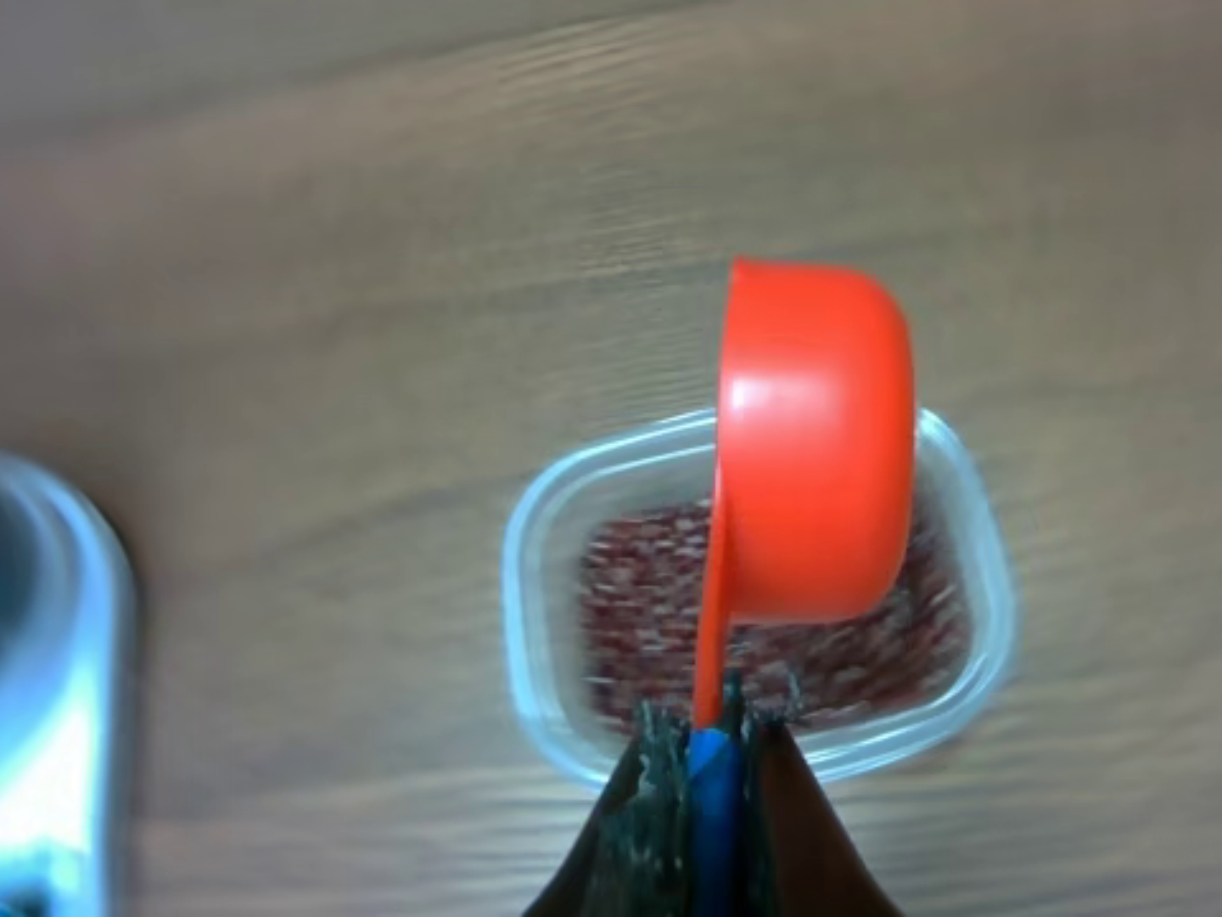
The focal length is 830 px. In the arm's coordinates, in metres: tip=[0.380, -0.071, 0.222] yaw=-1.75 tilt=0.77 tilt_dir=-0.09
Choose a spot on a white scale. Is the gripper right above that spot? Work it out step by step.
White scale: pixel (21, 762)
Going straight down, the gripper lands at: (794, 752)
Gap right in the image ~ -0.292 m
Gap up in the image ~ -0.006 m
Image right, in the arm's axes = (cos(yaw), sin(yaw)) = (cos(-1.75), sin(-1.75)) = (-0.178, -0.984)
Image up, in the arm's axes = (-sin(yaw), cos(yaw)) = (0.984, -0.178)
Move = gap right * image right + gap up * image up = -0.292 * (-0.178, -0.984) + (-0.006) * (0.984, -0.178) = (0.046, 0.288) m
Goal = tip + move = (0.380, -0.071) + (0.046, 0.288) = (0.426, 0.217) m
Distance to move = sqrt(0.046**2 + 0.288**2) = 0.292 m
Lined up (within 0.02 m)? 0.292 >= 0.02, so no
